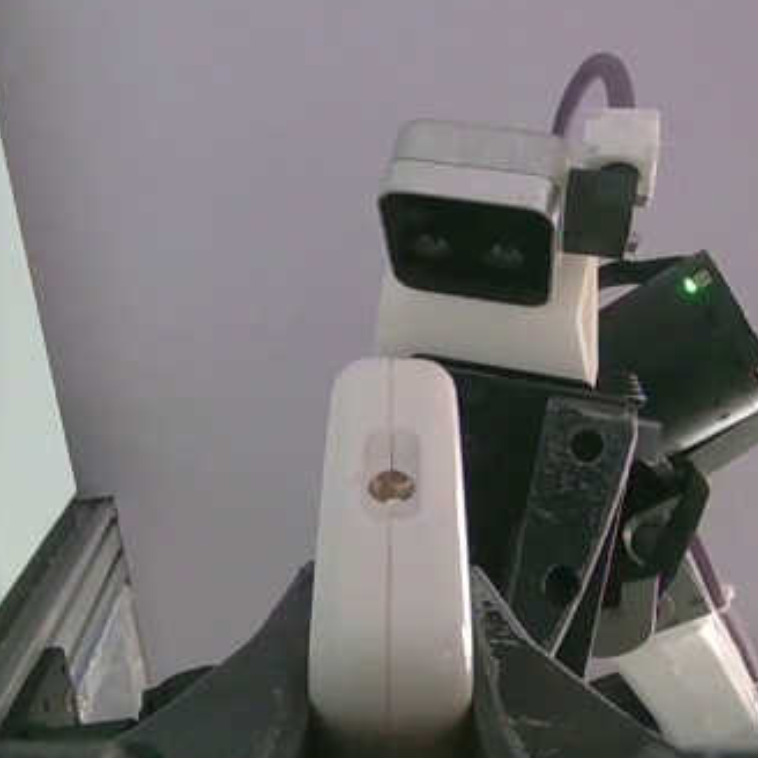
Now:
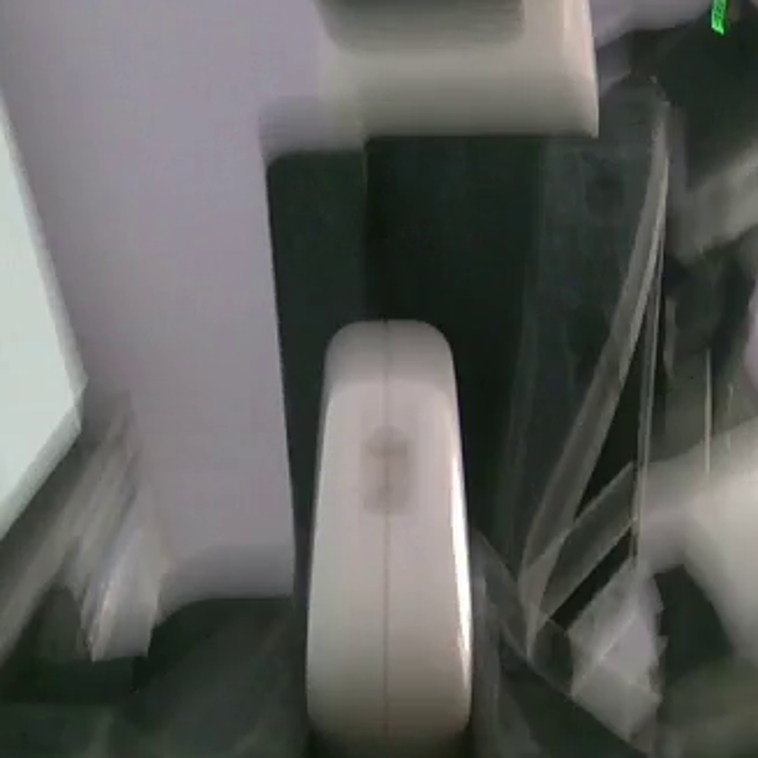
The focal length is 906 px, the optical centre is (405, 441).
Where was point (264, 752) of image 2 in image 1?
on the gripper
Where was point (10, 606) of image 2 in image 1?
[2, 679]
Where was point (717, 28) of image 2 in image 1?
moved
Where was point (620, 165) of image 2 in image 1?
moved
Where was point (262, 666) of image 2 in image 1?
on the gripper
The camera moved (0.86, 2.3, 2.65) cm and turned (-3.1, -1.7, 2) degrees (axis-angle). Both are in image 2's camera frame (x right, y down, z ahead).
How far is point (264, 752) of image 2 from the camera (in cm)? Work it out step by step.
Match in image 1: it moves with the camera, so can't triangulate
Depth by eye ≈ 8.0 cm
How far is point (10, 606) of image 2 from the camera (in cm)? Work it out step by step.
Match in image 1: (2, 679)
Lens distortion: small
Without the rotation = (2, 679) rotated by (3.1, 1.7, -2) degrees = (46, 638)
Disparity in x = 46 - 10 = 36 px
Pixels from centre = 46 - 405 = -359 px
Depth = (focal length × move right - pixels from centre × move ahead) / disparity = (906 × 0.86 - (-359) × 2.65) / 36 = (779.16 - (-951.35)) / 36 = 1730.51 / 36 = 48.1 cm
